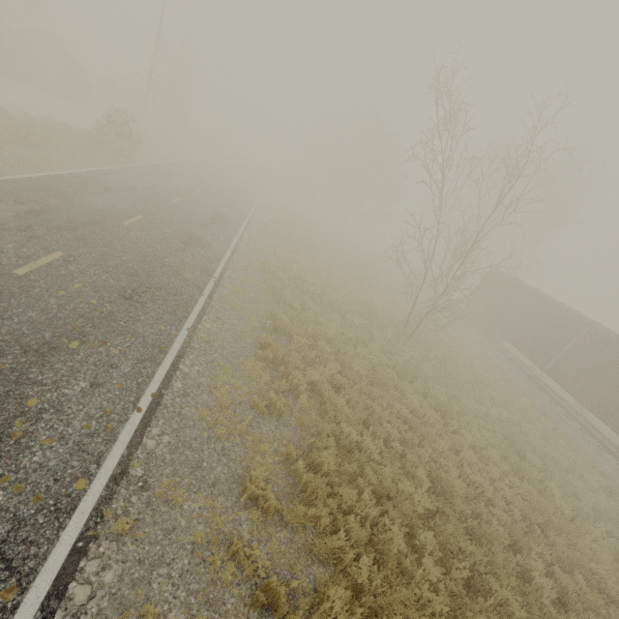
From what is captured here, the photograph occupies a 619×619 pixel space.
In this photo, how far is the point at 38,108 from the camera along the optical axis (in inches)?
819

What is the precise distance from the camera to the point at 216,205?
19.7 metres

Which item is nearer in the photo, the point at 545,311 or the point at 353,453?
the point at 353,453

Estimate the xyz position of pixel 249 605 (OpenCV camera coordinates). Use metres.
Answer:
(-0.82, 4.01, 4.18)

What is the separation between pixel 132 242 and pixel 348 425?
9022mm

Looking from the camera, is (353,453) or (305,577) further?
(353,453)

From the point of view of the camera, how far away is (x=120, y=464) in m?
4.74

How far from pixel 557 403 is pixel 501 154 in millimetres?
27777

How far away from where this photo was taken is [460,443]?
991 centimetres

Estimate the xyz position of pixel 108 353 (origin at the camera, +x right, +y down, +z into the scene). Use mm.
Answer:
(-4040, 886, 6230)

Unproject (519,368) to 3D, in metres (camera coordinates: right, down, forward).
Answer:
(14.39, 4.00, 21.17)

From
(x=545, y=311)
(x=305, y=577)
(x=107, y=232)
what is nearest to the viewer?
(x=305, y=577)

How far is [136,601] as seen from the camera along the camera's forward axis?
12.2 ft

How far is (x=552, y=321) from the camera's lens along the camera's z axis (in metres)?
19.4

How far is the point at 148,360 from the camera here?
6.64 meters

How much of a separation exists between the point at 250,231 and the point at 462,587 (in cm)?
1819

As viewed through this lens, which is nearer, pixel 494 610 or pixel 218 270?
pixel 494 610

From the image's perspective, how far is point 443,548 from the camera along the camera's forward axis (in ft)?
22.1

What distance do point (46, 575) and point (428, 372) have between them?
42.1 feet

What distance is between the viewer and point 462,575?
6.07 meters

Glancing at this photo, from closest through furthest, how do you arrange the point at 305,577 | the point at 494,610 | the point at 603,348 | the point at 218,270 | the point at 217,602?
the point at 217,602 → the point at 305,577 → the point at 494,610 → the point at 218,270 → the point at 603,348
